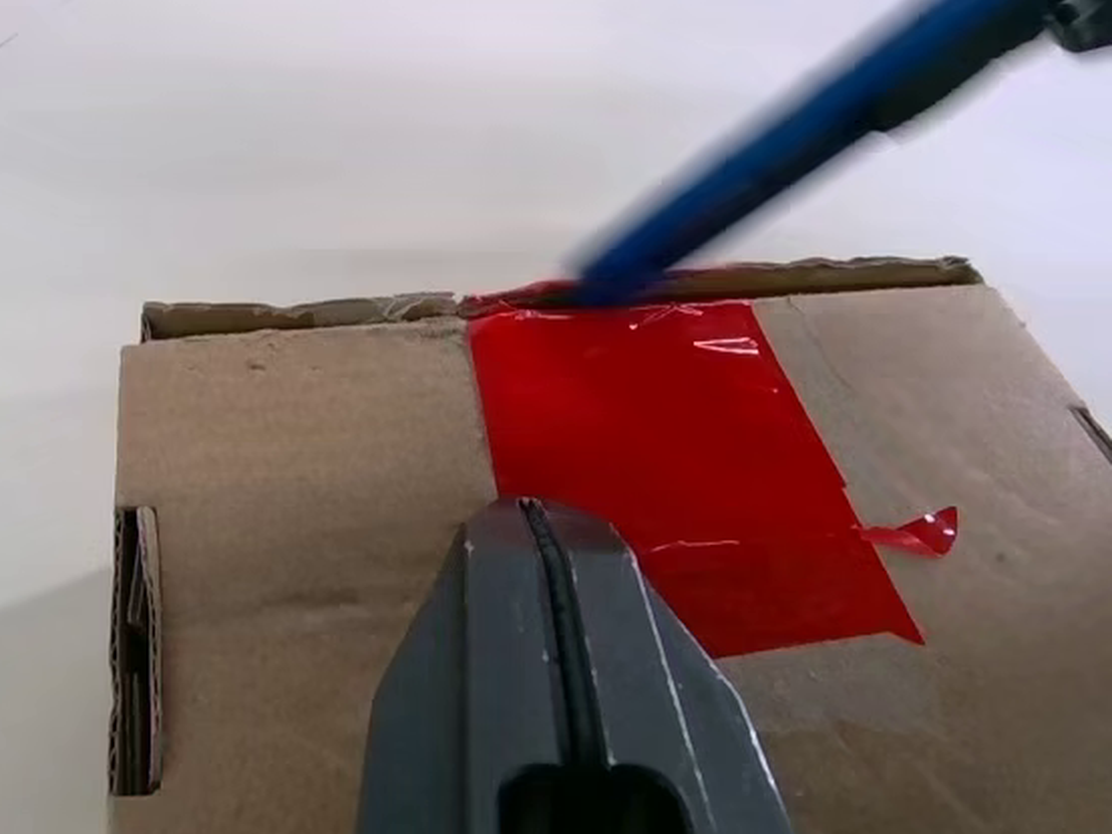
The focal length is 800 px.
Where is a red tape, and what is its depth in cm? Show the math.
Position in the image: (680, 465)
Opposite edges: (511, 312), (908, 613)
Apparent size = √((908 - 511)² + (613 - 312)²) = 498 px
Physical size ≈ 7.1 cm
Distance = focal length · physical size / apparent size = 800 · 7.1 / 498 = 11.4 cm
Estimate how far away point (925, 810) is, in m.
0.090
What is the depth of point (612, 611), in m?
0.070
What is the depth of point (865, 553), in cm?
11.0
